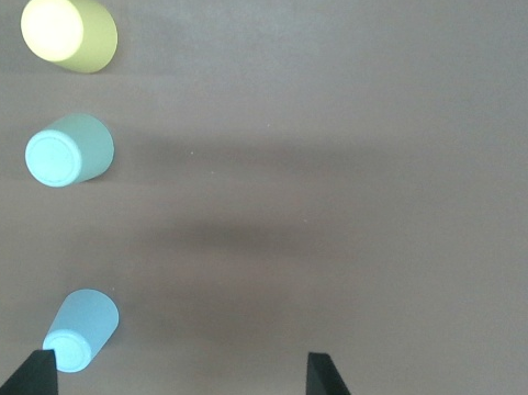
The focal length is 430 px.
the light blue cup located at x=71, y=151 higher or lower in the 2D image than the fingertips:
higher
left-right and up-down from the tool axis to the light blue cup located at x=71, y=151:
left by 123 millimeters, then up by 85 millimeters
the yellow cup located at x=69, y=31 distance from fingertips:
324 millimeters
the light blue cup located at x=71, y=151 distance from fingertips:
294 millimeters
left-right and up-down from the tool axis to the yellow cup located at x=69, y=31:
left by 115 millimeters, then up by 191 millimeters
